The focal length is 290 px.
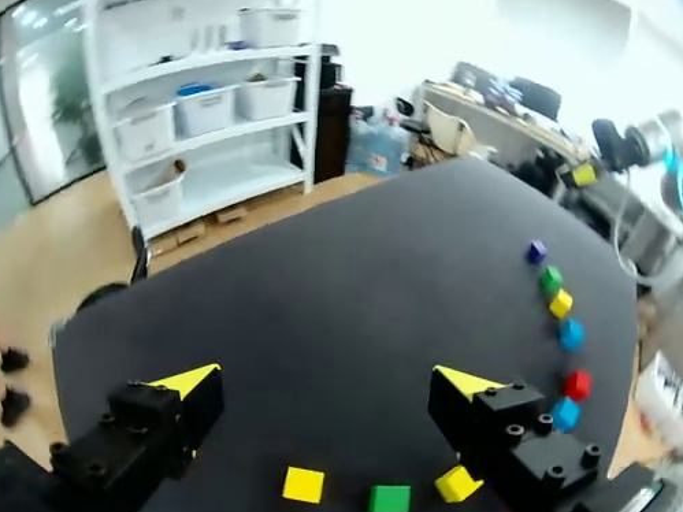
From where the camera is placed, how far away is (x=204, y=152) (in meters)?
1.690

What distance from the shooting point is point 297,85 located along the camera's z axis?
5.047 ft

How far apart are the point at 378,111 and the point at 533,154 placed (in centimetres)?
163.4

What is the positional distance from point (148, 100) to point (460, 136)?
1971 millimetres

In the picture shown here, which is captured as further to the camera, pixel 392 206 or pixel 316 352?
pixel 392 206

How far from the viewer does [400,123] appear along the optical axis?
2295 millimetres

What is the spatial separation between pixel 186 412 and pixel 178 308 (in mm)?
313

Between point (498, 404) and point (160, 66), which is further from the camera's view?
point (160, 66)

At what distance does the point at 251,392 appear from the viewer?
0.272m

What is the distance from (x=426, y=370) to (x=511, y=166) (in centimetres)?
305.4

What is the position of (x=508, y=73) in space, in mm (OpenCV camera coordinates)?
(1828, -1976, 2259)

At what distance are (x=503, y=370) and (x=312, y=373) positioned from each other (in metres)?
0.244

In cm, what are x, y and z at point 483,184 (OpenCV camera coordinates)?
(39.4, -19.9, 71.0)

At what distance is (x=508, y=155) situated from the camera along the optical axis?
255.4 cm

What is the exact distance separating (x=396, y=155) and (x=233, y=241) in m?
2.021

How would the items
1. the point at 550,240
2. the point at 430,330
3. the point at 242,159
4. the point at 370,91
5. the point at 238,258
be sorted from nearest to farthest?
the point at 430,330
the point at 238,258
the point at 550,240
the point at 242,159
the point at 370,91

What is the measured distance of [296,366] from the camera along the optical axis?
0.990 ft

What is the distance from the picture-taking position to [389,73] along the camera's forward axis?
2252 millimetres

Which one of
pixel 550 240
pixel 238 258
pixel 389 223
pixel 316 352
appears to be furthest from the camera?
pixel 550 240

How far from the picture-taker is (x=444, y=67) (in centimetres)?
257.1

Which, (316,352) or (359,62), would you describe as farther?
(359,62)

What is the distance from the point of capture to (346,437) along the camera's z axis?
0.248 meters

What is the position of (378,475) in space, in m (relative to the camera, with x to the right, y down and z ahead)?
(0.039, 0.212, 0.219)
